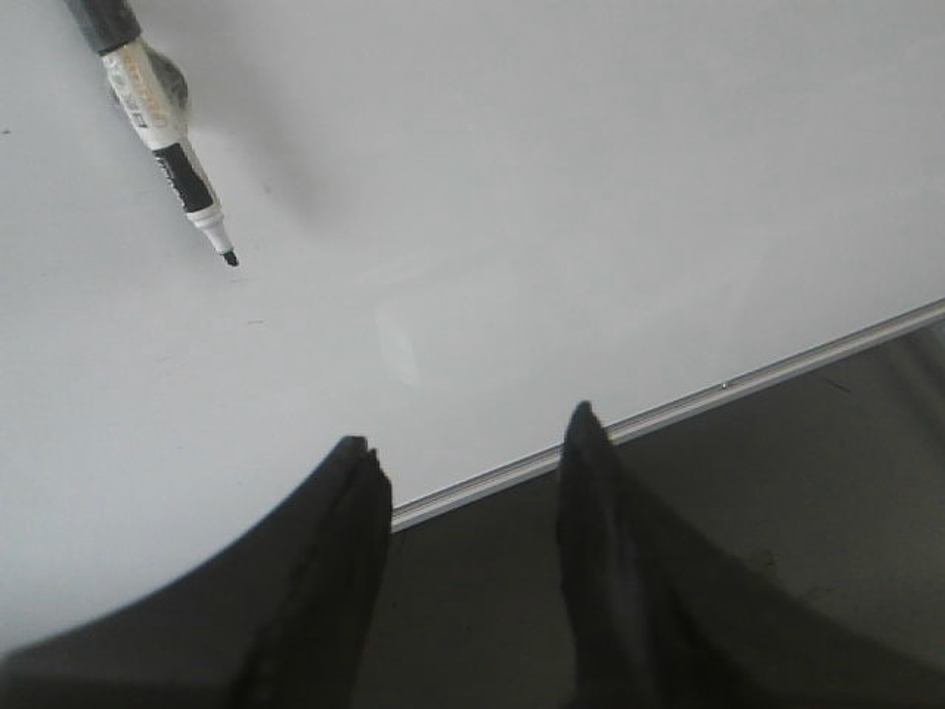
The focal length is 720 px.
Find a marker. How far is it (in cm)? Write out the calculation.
Position in the image: (160, 126)
Edges: (140, 138), (183, 115)
Apparent size = √((183 - 140)² + (138 - 115)²) = 49 px
Real size ≈ 1.9 cm
Depth = focal length · real size / apparent size = 720 · 1.9 / 49 = 27.9 cm
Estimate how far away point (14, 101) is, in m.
0.29
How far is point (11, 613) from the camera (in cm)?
40.1
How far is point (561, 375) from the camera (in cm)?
44.0
